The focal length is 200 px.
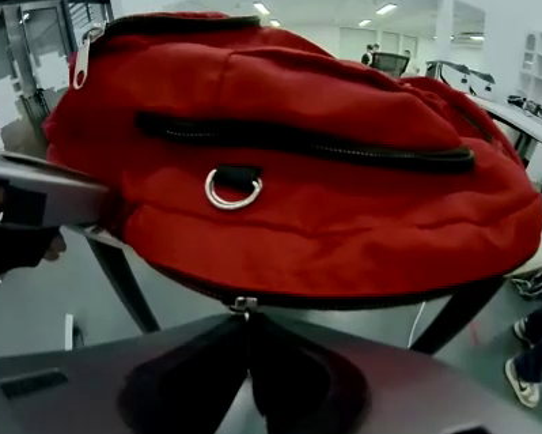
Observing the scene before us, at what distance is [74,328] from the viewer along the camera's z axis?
0.680m

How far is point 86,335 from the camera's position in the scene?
2.202 ft

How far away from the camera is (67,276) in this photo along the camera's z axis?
2.894 ft

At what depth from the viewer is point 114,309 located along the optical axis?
0.787 metres

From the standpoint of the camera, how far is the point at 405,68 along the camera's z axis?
80.01 inches

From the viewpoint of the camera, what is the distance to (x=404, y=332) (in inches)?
27.90

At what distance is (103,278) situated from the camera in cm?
89.7
